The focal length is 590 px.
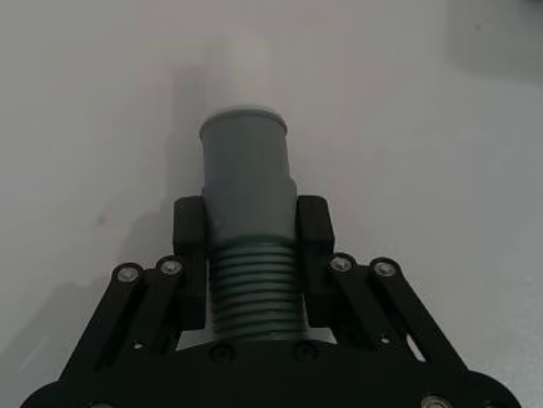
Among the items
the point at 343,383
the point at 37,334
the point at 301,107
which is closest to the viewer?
the point at 343,383

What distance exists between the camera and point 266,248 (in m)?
0.142

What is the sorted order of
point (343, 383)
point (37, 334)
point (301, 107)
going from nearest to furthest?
point (343, 383)
point (37, 334)
point (301, 107)

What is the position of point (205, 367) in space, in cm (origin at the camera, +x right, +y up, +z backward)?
(-1.1, -2.7, -9.9)

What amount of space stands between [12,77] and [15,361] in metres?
0.068

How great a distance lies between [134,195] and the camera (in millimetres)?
138

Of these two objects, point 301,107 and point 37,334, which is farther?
point 301,107

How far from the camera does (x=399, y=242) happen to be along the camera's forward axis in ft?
0.492

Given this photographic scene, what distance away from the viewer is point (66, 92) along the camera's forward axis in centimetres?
14.2

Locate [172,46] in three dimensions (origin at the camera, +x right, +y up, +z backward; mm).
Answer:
(-27, 42, -153)

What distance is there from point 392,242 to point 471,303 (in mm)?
23

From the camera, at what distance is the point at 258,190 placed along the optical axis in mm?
147

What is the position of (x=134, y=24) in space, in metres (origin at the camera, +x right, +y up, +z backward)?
(-0.037, 0.049, -0.153)

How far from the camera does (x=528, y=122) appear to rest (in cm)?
17.3

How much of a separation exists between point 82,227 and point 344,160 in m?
0.068

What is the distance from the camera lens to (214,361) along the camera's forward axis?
0.330ft

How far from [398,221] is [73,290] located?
8.1cm

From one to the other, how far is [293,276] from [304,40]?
0.220 ft

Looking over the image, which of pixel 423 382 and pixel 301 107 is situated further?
pixel 301 107

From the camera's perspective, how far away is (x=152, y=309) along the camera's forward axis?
12.6 cm

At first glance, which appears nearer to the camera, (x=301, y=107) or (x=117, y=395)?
(x=117, y=395)

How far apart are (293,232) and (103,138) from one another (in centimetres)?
5.2

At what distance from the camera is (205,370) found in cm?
9.8
